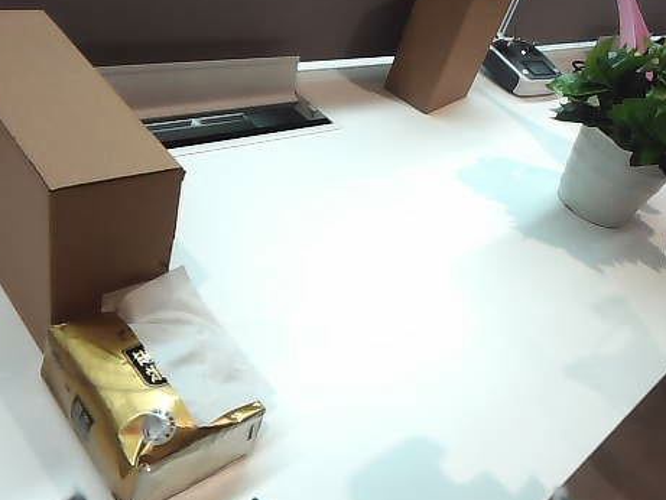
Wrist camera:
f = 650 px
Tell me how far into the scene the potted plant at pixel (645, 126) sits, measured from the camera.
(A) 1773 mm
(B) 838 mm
(B)
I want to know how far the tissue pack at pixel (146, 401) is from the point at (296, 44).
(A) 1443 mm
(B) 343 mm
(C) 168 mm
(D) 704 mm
(D)
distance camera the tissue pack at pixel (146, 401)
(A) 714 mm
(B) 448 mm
(B)
